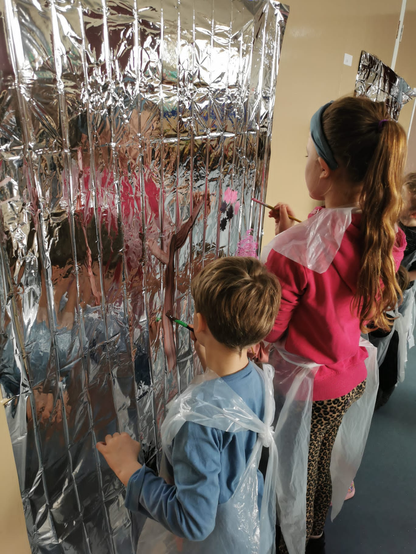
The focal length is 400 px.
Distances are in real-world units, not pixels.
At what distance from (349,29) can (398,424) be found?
1.82 meters

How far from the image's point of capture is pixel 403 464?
1.75m

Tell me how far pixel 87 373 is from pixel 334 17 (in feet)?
5.08

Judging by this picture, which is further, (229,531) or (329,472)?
(329,472)

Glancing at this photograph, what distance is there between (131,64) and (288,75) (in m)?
0.83

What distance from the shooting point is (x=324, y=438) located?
1.18 metres

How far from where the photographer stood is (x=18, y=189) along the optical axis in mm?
618

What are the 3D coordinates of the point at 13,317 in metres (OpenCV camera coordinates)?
(-0.32, 0.07, 0.67)

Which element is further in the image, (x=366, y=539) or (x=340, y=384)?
(x=366, y=539)

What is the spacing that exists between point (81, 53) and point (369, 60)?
168 centimetres

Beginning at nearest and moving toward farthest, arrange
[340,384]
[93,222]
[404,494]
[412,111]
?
[93,222], [340,384], [404,494], [412,111]

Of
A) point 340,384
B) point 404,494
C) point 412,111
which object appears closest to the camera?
point 340,384

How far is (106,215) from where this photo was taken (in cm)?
77

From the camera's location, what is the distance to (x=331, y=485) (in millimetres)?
1288

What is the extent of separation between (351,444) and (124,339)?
826mm

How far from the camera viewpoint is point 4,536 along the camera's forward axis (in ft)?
2.61

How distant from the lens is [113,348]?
889 millimetres

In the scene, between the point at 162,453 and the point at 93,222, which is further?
the point at 162,453

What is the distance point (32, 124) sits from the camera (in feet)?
1.99

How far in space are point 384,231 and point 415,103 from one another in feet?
9.71

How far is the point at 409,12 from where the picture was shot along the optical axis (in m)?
2.35

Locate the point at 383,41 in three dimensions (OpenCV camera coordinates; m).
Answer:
(0.90, -1.22, 2.08)

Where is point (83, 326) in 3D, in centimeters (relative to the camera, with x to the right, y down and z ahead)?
(-25, 10, 80)
